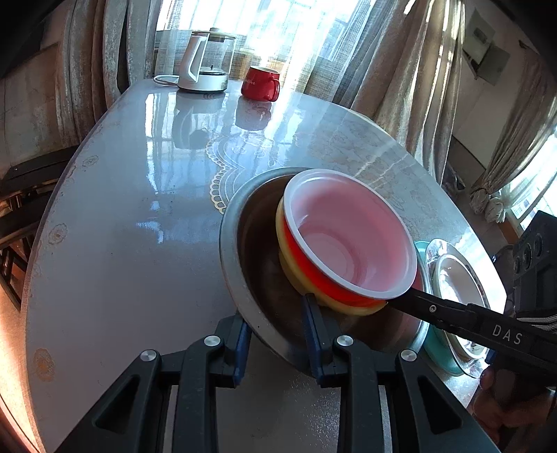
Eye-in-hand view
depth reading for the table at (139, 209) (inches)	7
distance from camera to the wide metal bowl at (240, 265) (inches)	4
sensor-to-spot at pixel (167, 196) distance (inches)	8
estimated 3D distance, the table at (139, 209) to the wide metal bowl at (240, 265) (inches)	5
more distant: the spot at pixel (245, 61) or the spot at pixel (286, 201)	spot at pixel (245, 61)
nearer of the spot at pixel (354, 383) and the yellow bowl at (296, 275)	spot at pixel (354, 383)
